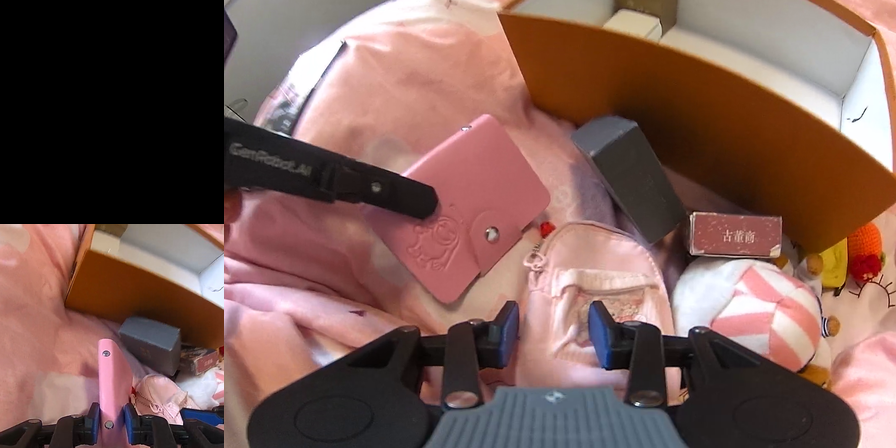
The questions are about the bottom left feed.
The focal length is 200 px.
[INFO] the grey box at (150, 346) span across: 8.4 centimeters.
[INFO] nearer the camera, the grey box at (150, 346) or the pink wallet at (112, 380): The pink wallet.
